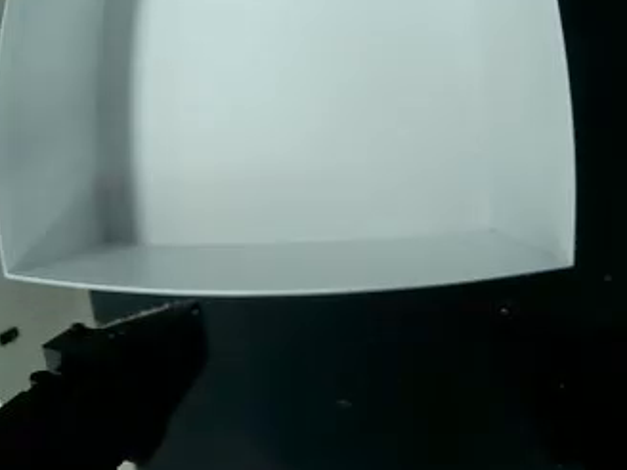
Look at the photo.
The spot at (x=207, y=149) or the spot at (x=43, y=132): which one is nearer the camera? the spot at (x=43, y=132)
Depth-wise, the spot at (x=427, y=260) or the spot at (x=188, y=222): which comes first? the spot at (x=427, y=260)
How far does the camera sit from the white box at (x=281, y=83)? 328 mm
Estimate depth: the spot at (x=201, y=226). 357 mm
